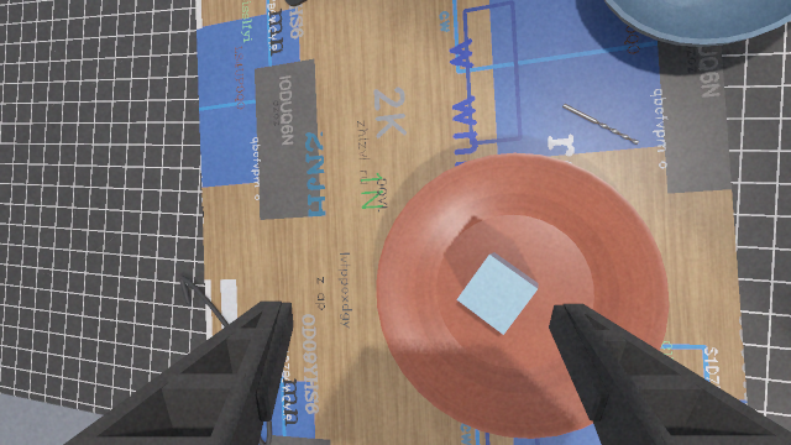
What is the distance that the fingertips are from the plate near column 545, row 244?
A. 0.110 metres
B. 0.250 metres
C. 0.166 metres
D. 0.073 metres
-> B.
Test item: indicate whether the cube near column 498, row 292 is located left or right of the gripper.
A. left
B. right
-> B.
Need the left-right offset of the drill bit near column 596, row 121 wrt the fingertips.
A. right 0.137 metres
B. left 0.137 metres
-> A.
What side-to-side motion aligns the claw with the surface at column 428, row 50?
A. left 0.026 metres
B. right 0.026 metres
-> B.
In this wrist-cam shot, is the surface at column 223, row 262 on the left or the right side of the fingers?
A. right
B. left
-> B.
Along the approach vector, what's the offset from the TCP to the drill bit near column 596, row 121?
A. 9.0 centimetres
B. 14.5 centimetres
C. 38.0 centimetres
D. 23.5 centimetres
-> D.
